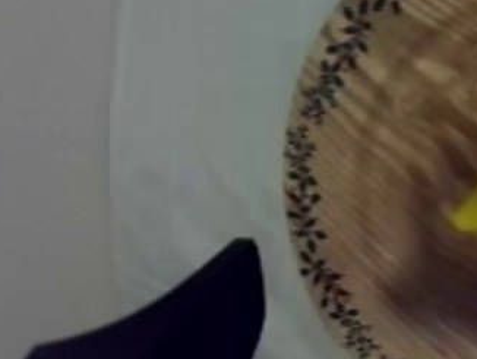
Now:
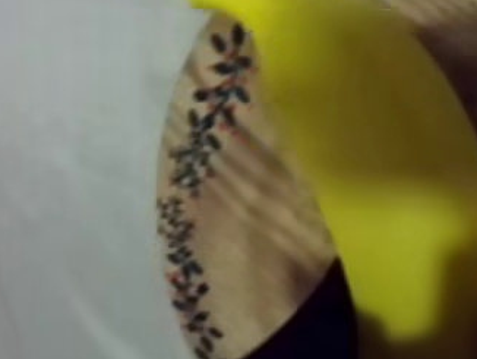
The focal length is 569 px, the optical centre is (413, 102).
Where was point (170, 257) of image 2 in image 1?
[290, 174]
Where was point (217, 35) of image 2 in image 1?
[347, 8]
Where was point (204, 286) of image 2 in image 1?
[316, 196]
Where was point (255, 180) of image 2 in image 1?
[366, 107]
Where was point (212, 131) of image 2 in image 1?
[338, 73]
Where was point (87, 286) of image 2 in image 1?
[197, 226]
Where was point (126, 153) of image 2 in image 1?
[256, 105]
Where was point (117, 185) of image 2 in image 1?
[244, 131]
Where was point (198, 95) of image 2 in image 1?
[329, 49]
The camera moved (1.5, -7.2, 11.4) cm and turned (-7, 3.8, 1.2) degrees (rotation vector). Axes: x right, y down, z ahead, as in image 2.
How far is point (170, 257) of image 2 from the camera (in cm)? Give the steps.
Same point in image 1: (290, 174)
Lens distortion: too large to triangulate
Depth ~ 25.4 cm
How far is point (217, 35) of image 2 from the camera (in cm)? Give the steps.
Same point in image 1: (347, 8)
Lens distortion: too large to triangulate
Depth ~ 22.1 cm
